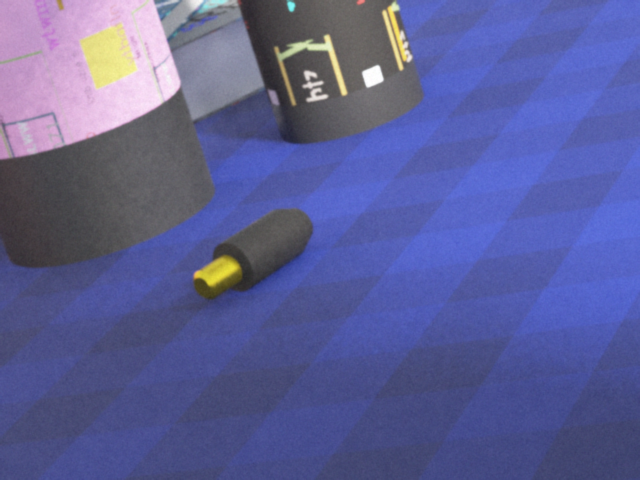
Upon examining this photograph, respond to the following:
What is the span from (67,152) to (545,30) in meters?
0.212

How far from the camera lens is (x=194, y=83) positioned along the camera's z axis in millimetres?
891

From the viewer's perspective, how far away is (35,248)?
29.99 inches

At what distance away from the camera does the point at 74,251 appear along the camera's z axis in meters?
0.756

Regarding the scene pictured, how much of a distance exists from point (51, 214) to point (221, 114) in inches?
6.01

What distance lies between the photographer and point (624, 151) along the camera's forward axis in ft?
2.270

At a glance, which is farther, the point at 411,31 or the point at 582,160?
the point at 411,31

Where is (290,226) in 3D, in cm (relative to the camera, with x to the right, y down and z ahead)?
(-0.9, -0.4, 68.1)

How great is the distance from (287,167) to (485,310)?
0.665ft

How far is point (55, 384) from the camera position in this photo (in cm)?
64.8

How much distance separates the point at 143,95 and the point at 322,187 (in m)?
0.067

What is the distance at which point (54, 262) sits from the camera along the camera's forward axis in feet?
2.494

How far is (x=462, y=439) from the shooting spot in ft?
1.723

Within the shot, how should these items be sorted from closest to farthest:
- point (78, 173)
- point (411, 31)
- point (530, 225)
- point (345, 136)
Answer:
point (530, 225) → point (78, 173) → point (345, 136) → point (411, 31)

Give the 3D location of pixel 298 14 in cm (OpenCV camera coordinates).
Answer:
(-0.8, -7.9, 79.1)

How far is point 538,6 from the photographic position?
90.1cm

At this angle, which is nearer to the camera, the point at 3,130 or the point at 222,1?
the point at 3,130
